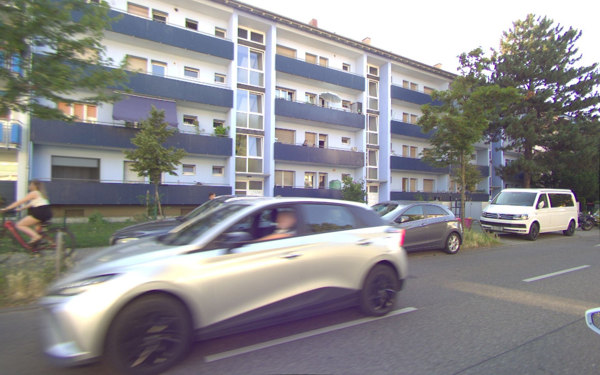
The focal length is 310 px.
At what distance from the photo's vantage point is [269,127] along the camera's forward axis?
19.5 meters

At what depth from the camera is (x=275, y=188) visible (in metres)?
19.6

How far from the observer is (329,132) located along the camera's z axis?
23045 mm

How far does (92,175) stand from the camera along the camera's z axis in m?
15.9

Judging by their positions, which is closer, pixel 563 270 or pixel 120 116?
pixel 563 270

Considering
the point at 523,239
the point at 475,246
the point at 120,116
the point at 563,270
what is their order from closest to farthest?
the point at 563,270, the point at 475,246, the point at 523,239, the point at 120,116

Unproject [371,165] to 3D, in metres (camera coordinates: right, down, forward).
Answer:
(5.66, -1.89, 25.16)

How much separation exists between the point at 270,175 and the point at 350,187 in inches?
204

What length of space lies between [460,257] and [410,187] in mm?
20476

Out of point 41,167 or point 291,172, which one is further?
point 291,172

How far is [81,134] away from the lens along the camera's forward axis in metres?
14.5

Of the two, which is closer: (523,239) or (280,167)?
(523,239)

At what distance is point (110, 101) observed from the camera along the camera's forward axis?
5960 mm

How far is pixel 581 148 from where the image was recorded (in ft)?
63.3

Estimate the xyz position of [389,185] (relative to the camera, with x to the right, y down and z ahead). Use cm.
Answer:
(743, -34, 2618)

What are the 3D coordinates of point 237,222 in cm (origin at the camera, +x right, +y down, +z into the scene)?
(-97, 46, 459)

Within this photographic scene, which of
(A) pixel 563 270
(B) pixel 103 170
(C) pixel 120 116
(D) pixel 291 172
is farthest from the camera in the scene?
(D) pixel 291 172

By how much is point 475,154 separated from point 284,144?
23.2m

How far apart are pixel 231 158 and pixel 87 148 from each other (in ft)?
23.4

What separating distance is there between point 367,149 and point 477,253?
1836 centimetres

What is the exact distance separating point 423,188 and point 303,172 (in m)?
13.2

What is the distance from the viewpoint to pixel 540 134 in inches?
815

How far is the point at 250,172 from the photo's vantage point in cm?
1990
